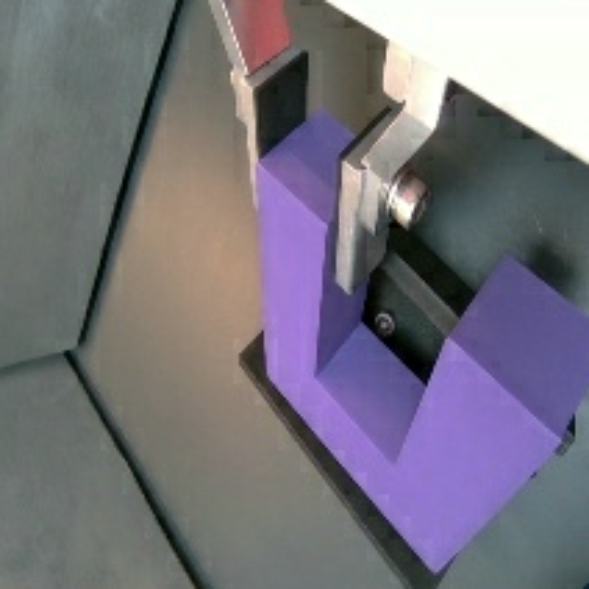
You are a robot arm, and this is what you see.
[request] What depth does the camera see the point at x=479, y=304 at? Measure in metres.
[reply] 0.112 m.
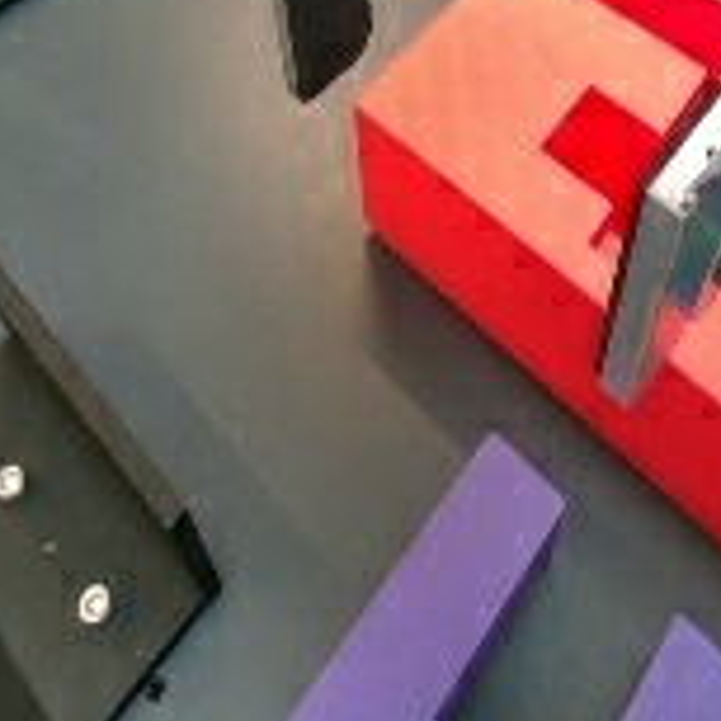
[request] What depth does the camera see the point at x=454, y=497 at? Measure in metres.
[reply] 0.229 m.
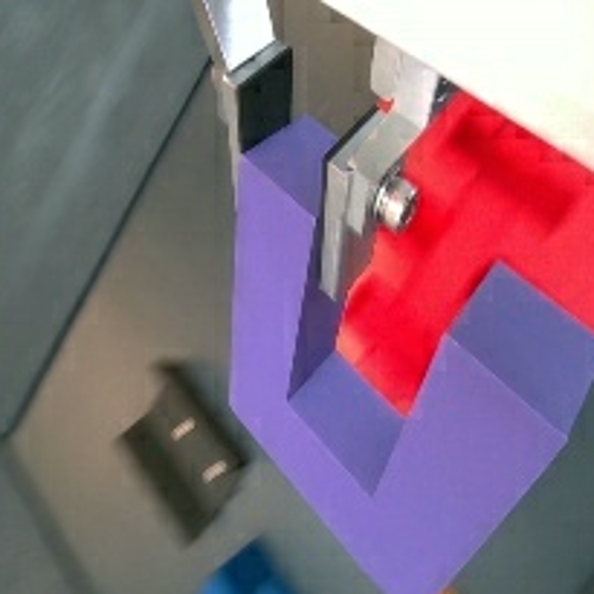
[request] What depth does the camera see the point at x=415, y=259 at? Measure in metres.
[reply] 0.395 m.
